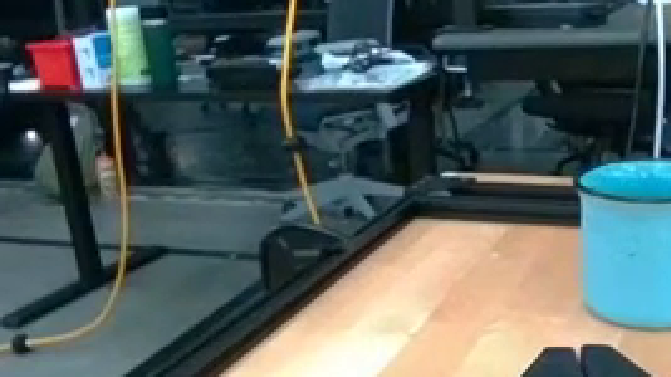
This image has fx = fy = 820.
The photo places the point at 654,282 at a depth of 0.51 meters.
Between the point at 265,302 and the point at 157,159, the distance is 3.54 meters.
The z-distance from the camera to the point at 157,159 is 4.06 meters.
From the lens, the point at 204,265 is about 3.15 meters away.
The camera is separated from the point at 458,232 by 0.77 meters.
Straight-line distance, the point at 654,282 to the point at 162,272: 2.76 meters.
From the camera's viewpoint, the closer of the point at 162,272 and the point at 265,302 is the point at 265,302.
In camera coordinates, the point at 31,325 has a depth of 2.79 meters.
